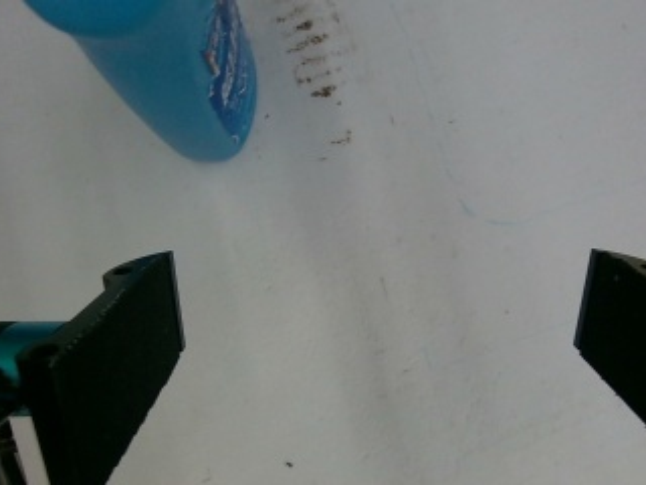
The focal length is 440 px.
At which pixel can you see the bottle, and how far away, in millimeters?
(166,69), 153 millimeters

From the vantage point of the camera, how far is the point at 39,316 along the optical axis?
10.47 inches

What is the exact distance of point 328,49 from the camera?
28.3 centimetres

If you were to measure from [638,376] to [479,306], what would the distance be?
0.20 metres

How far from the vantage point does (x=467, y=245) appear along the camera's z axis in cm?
28.0

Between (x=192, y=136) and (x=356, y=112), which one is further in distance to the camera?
(x=356, y=112)

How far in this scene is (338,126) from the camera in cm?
28.1

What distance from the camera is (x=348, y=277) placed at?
0.903 ft

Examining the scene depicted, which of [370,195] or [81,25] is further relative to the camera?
[370,195]

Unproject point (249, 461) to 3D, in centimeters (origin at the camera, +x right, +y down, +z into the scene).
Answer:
(-4.4, 13.3, 26.5)

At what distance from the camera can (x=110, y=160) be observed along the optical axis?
0.894ft

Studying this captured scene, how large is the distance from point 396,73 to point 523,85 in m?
0.09

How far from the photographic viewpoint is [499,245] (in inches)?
11.07

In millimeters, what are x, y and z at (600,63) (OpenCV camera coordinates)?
(188, -121, 292)

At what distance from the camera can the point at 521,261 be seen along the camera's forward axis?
28.1cm

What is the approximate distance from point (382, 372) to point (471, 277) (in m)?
0.08

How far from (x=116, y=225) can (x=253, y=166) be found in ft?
0.30

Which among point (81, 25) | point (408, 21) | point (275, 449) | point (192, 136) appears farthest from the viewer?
point (408, 21)
